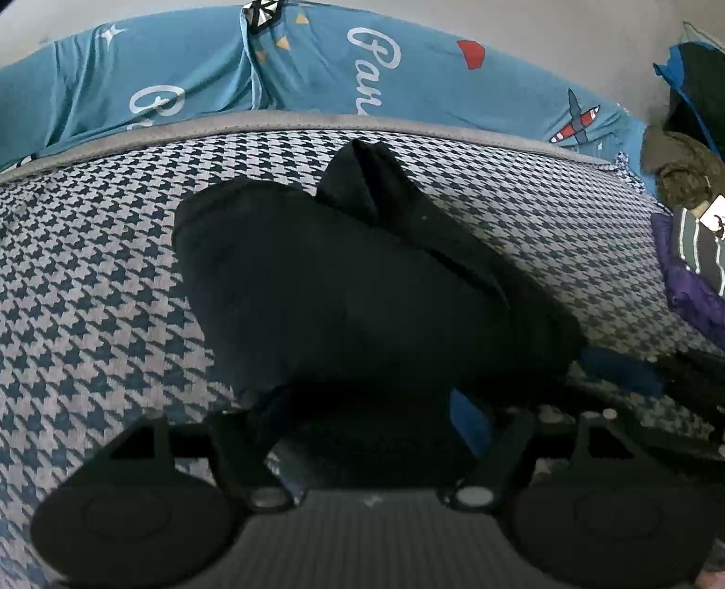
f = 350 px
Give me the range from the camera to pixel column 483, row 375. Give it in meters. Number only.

0.164

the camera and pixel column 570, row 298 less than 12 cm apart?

no

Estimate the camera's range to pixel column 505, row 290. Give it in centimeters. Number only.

19.0

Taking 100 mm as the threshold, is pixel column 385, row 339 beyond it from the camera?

yes

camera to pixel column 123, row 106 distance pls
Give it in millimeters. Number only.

320

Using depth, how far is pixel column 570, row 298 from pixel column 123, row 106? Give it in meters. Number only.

0.554

